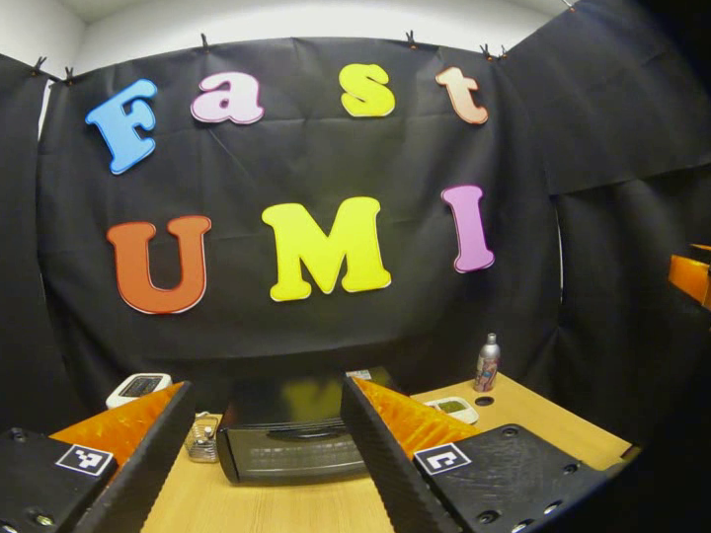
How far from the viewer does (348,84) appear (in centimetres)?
84.4

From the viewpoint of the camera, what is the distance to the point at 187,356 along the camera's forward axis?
2.309 feet

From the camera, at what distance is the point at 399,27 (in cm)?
90.5

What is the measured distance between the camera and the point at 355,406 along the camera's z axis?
129mm

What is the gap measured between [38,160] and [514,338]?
1.61 meters

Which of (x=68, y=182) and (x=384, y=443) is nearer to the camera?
(x=384, y=443)

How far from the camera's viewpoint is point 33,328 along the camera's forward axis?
0.49 m

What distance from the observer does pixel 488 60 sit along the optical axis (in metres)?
0.91

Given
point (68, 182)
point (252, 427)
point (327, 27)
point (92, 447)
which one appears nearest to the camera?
point (92, 447)

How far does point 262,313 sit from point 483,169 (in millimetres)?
804

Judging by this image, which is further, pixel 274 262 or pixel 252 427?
pixel 274 262

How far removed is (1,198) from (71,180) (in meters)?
0.24

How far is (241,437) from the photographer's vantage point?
0.38 m

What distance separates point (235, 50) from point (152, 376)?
1.12 meters

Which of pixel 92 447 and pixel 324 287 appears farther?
pixel 324 287

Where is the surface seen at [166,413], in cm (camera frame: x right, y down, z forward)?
(-6.9, 6.8, 9.6)

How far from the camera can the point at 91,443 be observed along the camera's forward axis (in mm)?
60

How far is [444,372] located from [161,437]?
3.047 feet

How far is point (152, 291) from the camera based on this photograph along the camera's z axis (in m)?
0.69

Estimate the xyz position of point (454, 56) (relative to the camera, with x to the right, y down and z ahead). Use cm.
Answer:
(44.5, -85.2, 89.8)

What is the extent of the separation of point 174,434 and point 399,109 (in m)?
1.04

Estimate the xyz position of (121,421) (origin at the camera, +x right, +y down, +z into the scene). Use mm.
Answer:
(-80, 69, 80)

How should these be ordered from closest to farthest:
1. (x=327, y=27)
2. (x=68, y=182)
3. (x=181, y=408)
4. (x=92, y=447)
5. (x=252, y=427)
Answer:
(x=92, y=447), (x=181, y=408), (x=252, y=427), (x=68, y=182), (x=327, y=27)
